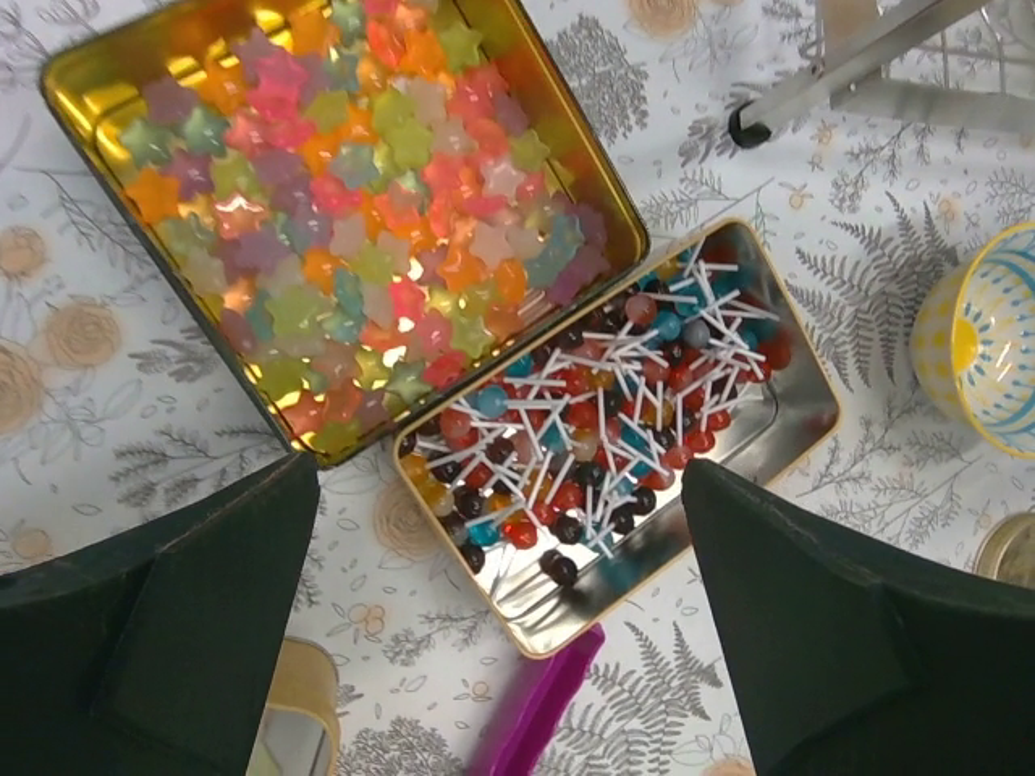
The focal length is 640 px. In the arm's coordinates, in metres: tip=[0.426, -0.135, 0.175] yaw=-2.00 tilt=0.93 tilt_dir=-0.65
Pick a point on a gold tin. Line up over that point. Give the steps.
Gold tin: pixel (91, 84)
Spot straight below the gripper: (415, 439)
Error right in the picture ≈ -0.124 m
Error up in the picture ≈ 0.134 m
Picture right, in the arm's axes = (cos(yaw), sin(yaw)) = (cos(-2.00), sin(-2.00)) = (-0.416, -0.909)
Picture up, in the arm's axes = (-sin(yaw), cos(yaw)) = (0.909, -0.416)
Move = error right × picture right + error up × picture up = -0.124 × (-0.416, -0.909) + 0.134 × (0.909, -0.416) = (0.173, 0.057) m
Goal = tip + move = (0.426, -0.135) + (0.173, 0.057) = (0.599, -0.078) m
Distance to move = √(0.173² + 0.057²) = 0.182 m
Lined up already (within 0.02 m)? 0.182 ≥ 0.02, so no
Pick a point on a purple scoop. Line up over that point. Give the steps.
Purple scoop: pixel (540, 694)
Spot straight below the gripper: (415, 439)
Error right in the picture ≈ 0.059 m
Error up in the picture ≈ -0.119 m
Picture right, in the arm's axes = (cos(yaw), sin(yaw)) = (cos(-2.00), sin(-2.00)) = (-0.416, -0.909)
Picture up, in the arm's axes = (-sin(yaw), cos(yaw)) = (0.909, -0.416)
Move = error right × picture right + error up × picture up = 0.059 × (-0.416, -0.909) + (-0.119) × (0.909, -0.416) = (-0.133, -0.004) m
Goal = tip + move = (0.426, -0.135) + (-0.133, -0.004) = (0.293, -0.139) m
Distance to move = √((-0.133)² + (-0.004)²) = 0.133 m
Lined up already (within 0.02 m)? 0.133 ≥ 0.02, so no
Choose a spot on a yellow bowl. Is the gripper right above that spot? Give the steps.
Yellow bowl: pixel (972, 343)
Spot straight below the gripper: (415, 439)
Error right in the picture ≈ 0.330 m
Error up in the picture ≈ 0.053 m
Picture right, in the arm's axes = (cos(yaw), sin(yaw)) = (cos(-2.00), sin(-2.00)) = (-0.416, -0.909)
Picture up, in the arm's axes = (-sin(yaw), cos(yaw)) = (0.909, -0.416)
Move = error right × picture right + error up × picture up = 0.330 × (-0.416, -0.909) + 0.053 × (0.909, -0.416) = (-0.089, -0.322) m
Goal = tip + move = (0.426, -0.135) + (-0.089, -0.322) = (0.337, -0.457) m
Distance to move = √((-0.089)² + (-0.322)²) = 0.334 m
Lined up (within 0.02 m)? 0.334 ≥ 0.02, so no
